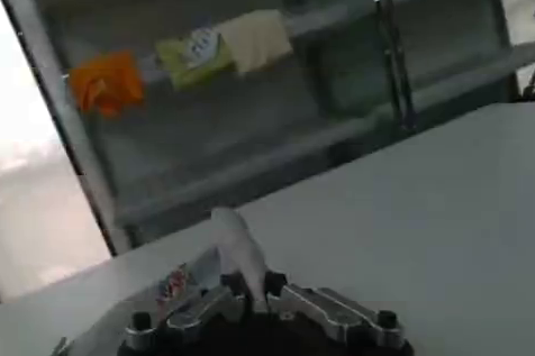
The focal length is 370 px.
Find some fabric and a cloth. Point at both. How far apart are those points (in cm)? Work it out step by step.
Fabric: at (196, 55), depth ≈ 106.1 cm
Cloth: at (106, 81), depth ≈ 100.3 cm
Difference across the image ≈ 25.5 cm
Depth difference = 106.1 - 100.3 = 5.8 cm
Distance = √(difference across the image² + depth difference²) = √(25.5² + 5.8²) = 26.2 cm
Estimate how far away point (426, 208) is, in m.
0.406
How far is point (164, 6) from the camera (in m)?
1.393
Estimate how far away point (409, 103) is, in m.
1.137
